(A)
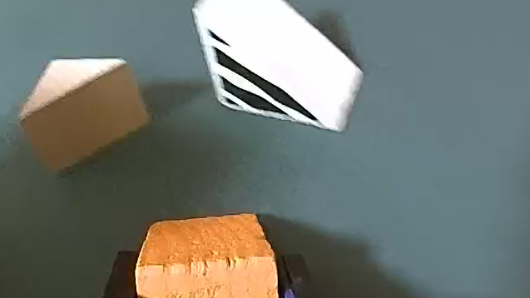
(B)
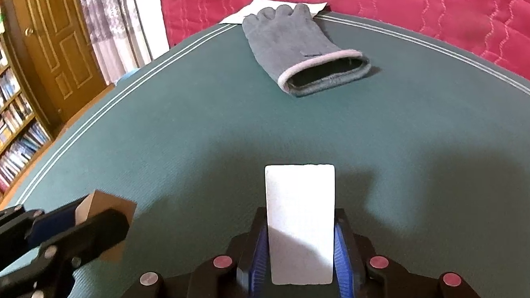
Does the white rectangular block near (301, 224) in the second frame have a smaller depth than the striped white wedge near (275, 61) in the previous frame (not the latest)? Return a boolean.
true
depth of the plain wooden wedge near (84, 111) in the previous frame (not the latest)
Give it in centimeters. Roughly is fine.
16cm
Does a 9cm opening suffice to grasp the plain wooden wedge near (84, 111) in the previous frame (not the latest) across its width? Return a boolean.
true
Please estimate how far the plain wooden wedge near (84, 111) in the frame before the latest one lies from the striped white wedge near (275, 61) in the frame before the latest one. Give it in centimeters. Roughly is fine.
6cm
